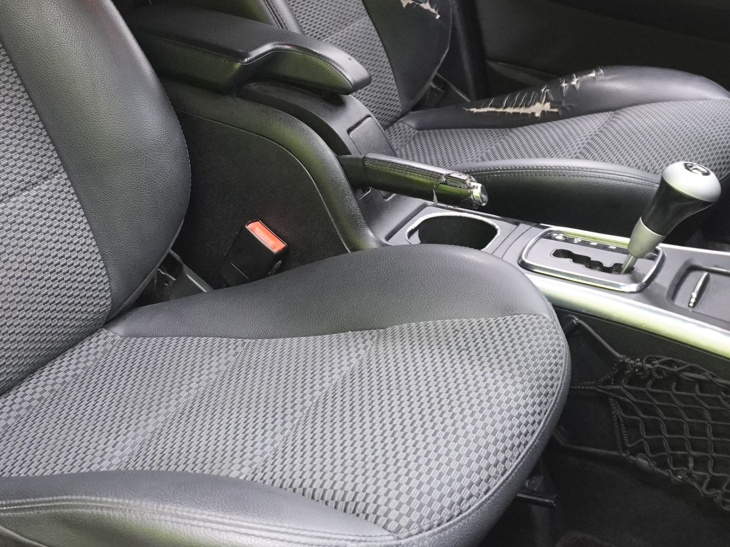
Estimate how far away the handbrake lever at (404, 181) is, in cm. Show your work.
Opposite edges: (340, 165), (486, 193)
Physical span ≈ 15.6 cm
Apparent span = √((486 - 340)² + (193 - 165)²) = 149 px
Focal length ≈ 1360 px
Distance from the camera = focal length × physical span / apparent span = 1360 × 15.6 / 149 = 142.4 cm
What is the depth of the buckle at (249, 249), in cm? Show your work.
Opposite edges: (262, 221), (230, 285)
Physical span ≈ 7.7 cm
Apparent span = √((262 - 230)² + (285 - 221)²) = 72 px
Distance from the camera = focal length × physical span / apparent span = 1360 × 7.7 / 72 = 145.4 cm
